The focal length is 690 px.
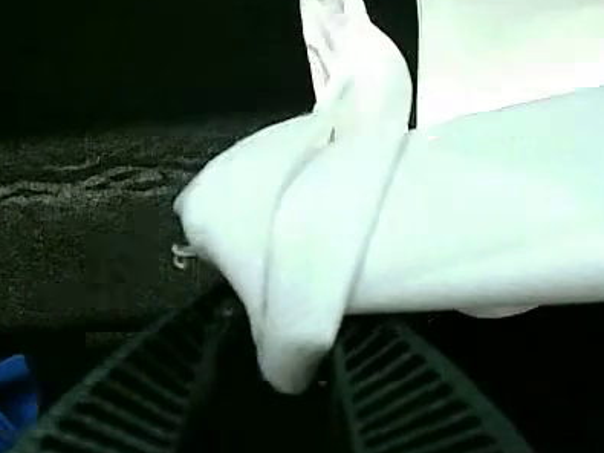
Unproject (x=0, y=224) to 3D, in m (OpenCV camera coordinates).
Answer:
(-0.127, -0.001, 0.297)

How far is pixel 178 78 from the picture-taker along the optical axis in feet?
0.970

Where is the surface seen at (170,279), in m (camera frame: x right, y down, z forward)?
(-0.056, 0.022, 0.299)

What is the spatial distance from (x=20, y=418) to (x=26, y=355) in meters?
0.025

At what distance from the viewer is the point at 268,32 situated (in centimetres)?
29.2

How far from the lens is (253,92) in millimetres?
296

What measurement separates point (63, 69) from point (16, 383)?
0.130 metres

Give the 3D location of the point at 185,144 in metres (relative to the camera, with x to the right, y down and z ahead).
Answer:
(-0.050, -0.035, 0.297)

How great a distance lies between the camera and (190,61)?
295mm

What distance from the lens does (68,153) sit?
296 millimetres

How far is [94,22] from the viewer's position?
0.964 feet

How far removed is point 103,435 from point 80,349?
217 millimetres

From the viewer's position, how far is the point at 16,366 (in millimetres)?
285

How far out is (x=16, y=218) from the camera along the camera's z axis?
0.297 m

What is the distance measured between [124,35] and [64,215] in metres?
0.080

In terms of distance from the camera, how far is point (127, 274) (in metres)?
0.300
